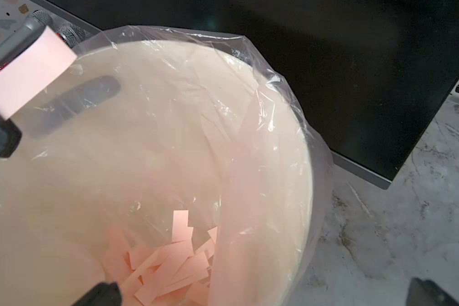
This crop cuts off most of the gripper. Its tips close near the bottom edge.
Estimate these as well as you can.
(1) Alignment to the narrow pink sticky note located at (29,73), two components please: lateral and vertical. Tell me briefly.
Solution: Jog 0.128 meters left and 0.037 meters up.
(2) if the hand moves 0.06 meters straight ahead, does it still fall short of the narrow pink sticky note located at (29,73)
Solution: yes
